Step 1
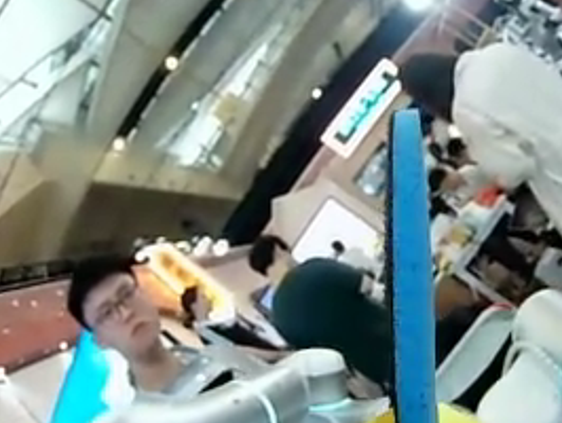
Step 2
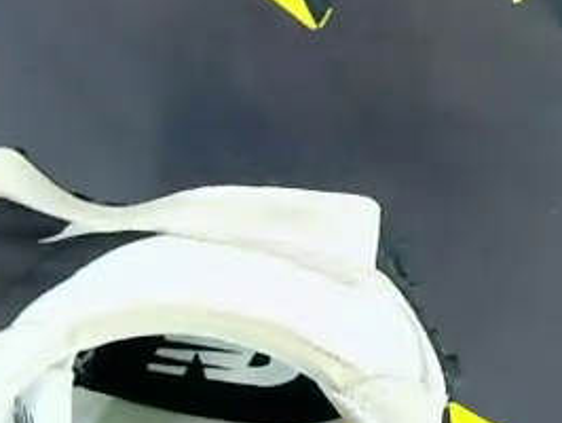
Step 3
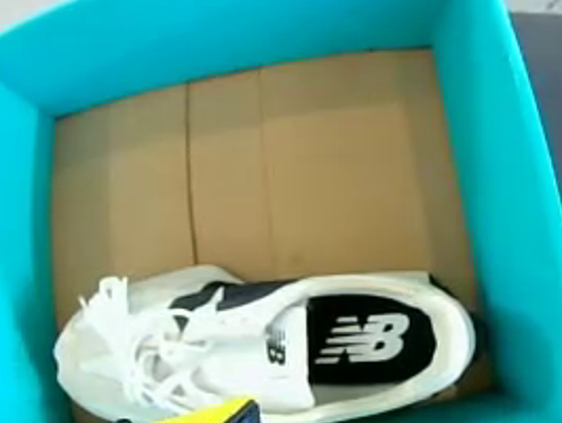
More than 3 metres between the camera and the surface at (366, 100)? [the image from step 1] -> Yep.
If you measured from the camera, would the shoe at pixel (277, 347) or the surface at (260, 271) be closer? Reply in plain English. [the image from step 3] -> For the shoe at pixel (277, 347) versus the surface at (260, 271), closer to the camera is the shoe at pixel (277, 347).
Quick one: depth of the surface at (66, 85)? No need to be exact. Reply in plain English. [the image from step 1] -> The surface at (66, 85) sits 4.7 metres from the camera.
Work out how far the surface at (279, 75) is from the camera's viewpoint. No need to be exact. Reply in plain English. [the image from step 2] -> The distance from the camera to the surface at (279, 75) is 0.3 metres.
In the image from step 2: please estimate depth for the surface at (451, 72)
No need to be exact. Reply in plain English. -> The surface at (451, 72) has a depth from the camera of 0.3 metres.
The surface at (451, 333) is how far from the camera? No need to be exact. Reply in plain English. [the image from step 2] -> From where the picture was taken, the surface at (451, 333) is about 0.3 metres away.
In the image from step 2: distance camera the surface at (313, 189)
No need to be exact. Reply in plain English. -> In camera coordinates, the surface at (313, 189) has a depth of 0.3 metres.
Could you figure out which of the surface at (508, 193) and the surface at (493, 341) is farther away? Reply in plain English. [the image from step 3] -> For the surface at (508, 193) versus the surface at (493, 341), the deeper object is the surface at (493, 341).
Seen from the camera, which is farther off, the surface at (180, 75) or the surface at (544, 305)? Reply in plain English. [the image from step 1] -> Comparing how far the surface at (180, 75) and the surface at (544, 305) are from the camera, the farther is the surface at (180, 75).
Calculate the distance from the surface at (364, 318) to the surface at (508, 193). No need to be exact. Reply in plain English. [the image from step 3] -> Taking depth into account, the surface at (364, 318) and the surface at (508, 193) are 0.1 metres apart.
